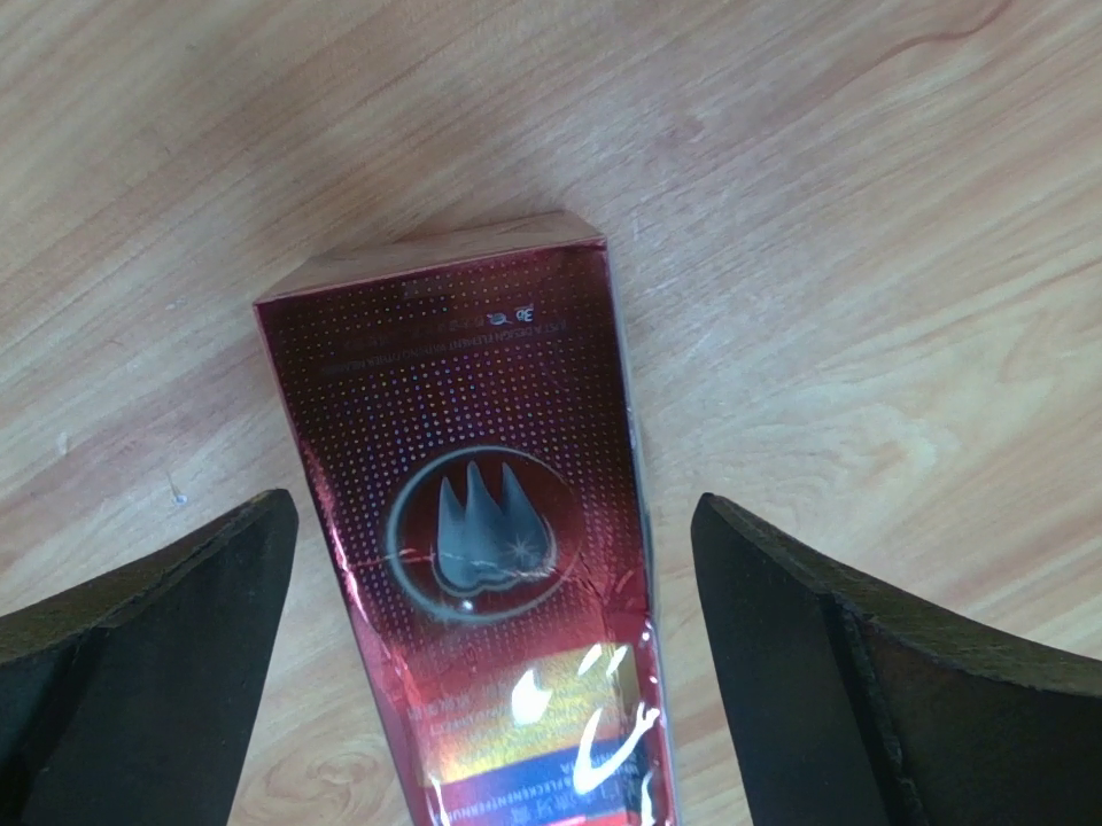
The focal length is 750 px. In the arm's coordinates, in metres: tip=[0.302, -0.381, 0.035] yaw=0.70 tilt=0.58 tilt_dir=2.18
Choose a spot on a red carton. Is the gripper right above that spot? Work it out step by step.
Red carton: at (478, 517)
Spot straight below the gripper: (493, 515)
Offset right in the picture ≈ -0.004 m
Offset up in the picture ≈ 0.007 m
Picture right, in the arm's axes = (cos(yaw), sin(yaw)) = (cos(0.70), sin(0.70)) = (0.765, 0.644)
Picture up, in the arm's axes = (-sin(yaw), cos(yaw)) = (-0.644, 0.765)
Move = offset right · picture right + offset up · picture up = -0.004 · (0.765, 0.644) + 0.007 · (-0.644, 0.765) = (-0.008, 0.003) m
Target = tip + move = (0.302, -0.381) + (-0.008, 0.003) = (0.294, -0.378) m
Length of the move = √((-0.008)² + 0.003²) = 0.009 m
Lined up (within 0.02 m)? 0.009 < 0.02, so yes
